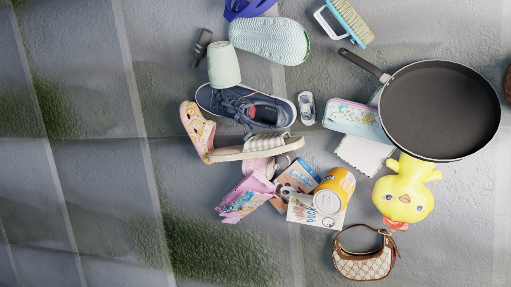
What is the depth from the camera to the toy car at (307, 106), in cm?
92.4
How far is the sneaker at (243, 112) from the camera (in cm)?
95.7
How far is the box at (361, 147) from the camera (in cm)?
85.5
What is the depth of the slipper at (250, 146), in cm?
96.5
